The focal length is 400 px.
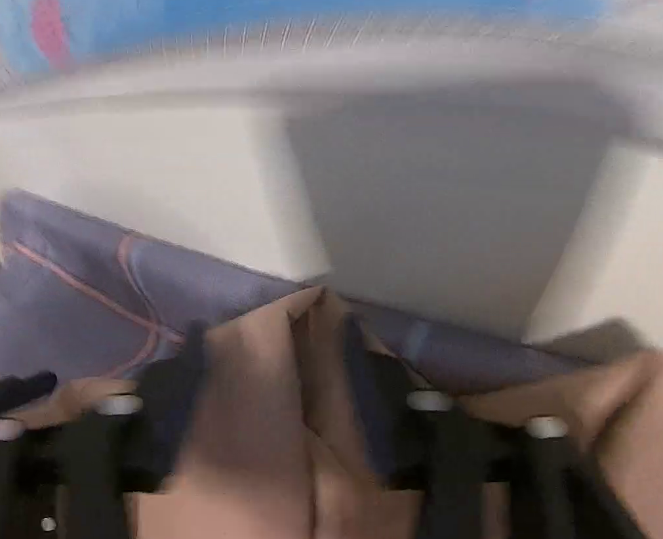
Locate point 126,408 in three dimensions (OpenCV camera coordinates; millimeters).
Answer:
(-40, 29, 70)

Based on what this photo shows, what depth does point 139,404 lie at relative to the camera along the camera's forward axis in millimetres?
74

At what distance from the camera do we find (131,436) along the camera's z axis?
0.07m

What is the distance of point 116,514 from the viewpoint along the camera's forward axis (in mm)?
46

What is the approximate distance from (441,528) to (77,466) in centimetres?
5.9

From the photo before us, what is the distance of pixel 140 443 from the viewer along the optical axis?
0.07 metres

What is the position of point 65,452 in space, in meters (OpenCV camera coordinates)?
(-0.045, 0.034, 0.054)

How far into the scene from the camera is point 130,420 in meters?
0.07

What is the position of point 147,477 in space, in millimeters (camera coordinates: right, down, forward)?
(-31, 39, 61)

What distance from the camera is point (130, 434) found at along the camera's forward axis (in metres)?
0.07

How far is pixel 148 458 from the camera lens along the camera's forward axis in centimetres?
6.3

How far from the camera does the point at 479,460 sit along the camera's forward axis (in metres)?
0.06

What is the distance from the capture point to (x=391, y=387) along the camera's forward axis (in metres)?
0.09
